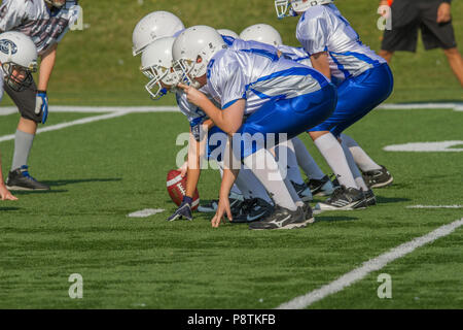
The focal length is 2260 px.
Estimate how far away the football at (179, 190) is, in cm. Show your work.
Endpoints: (167, 174), (197, 208)
True size ~ 32.8 cm
Size in the image = sqrt((197 - 167)**2 + (208 - 174)**2) = 45 px
Depth = focal length * true size / size in the image = 2260 * 32.8 / 45 = 1647.3 cm
